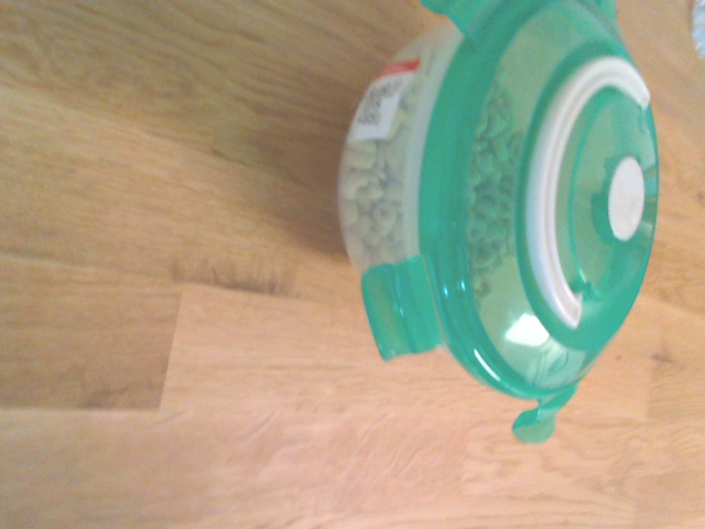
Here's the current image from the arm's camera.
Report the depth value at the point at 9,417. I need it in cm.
21 cm
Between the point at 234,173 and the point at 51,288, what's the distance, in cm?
8 cm
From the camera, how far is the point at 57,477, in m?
0.22 m
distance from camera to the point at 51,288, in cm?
22 cm
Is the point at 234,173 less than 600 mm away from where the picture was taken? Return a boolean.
True
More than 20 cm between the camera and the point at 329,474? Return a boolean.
True
